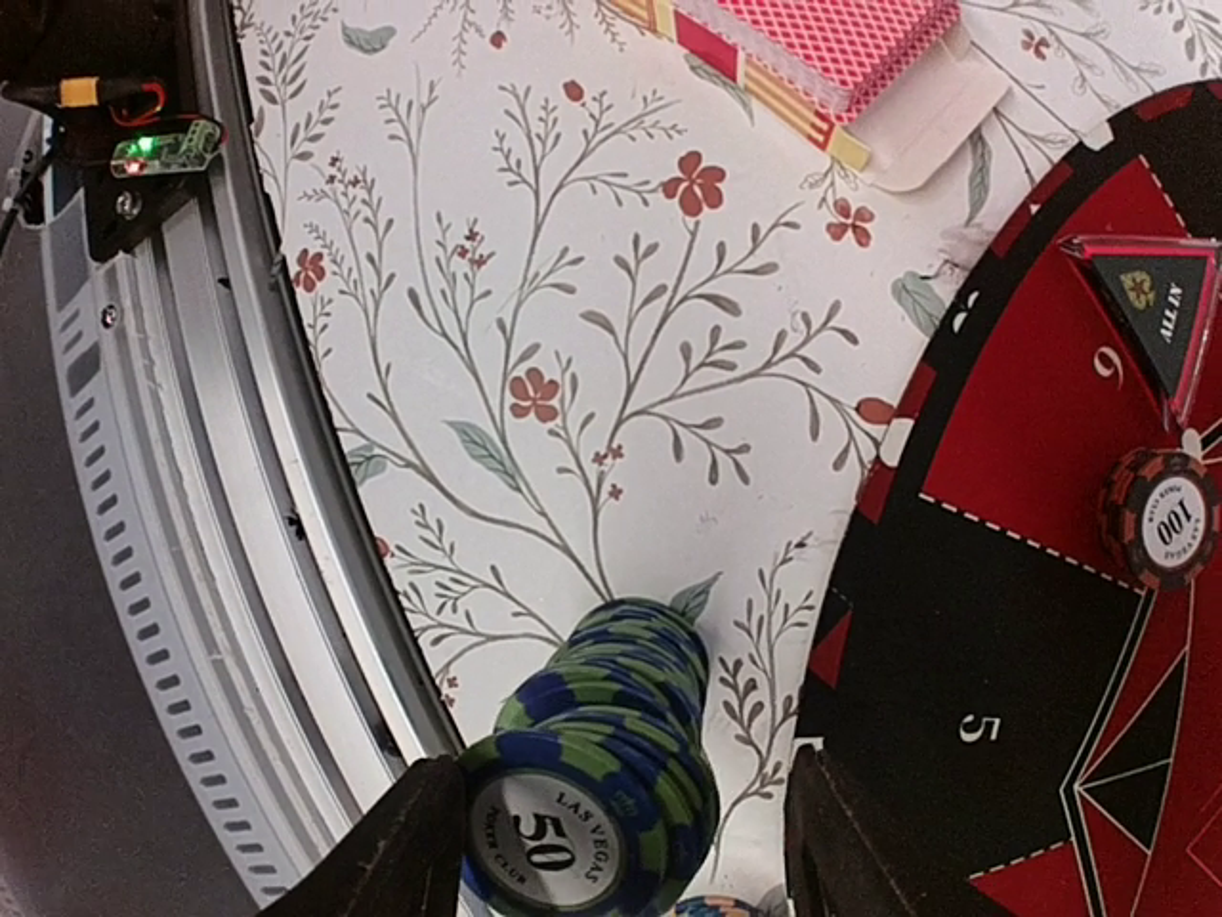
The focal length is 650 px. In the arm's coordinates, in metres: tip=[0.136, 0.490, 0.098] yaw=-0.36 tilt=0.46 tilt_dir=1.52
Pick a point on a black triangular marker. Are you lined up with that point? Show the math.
Black triangular marker: pixel (1156, 285)
Going straight down, the gripper lands at: (623, 787)
Offset right in the picture ≈ 0.157 m
Offset up in the picture ≈ 0.099 m
Picture right, in the arm's axes = (cos(yaw), sin(yaw)) = (cos(-0.36), sin(-0.36)) = (0.936, -0.352)
Picture up, in the arm's axes = (-sin(yaw), cos(yaw)) = (0.352, 0.936)
Move = offset right · picture right + offset up · picture up = 0.157 · (0.936, -0.352) + 0.099 · (0.352, 0.936) = (0.182, 0.037) m
New position = tip + move = (0.136, 0.490) + (0.182, 0.037) = (0.318, 0.527) m
Distance to move = √(0.182² + 0.037²) = 0.186 m
Lined up (within 0.02 m)? 0.186 ≥ 0.02, so no
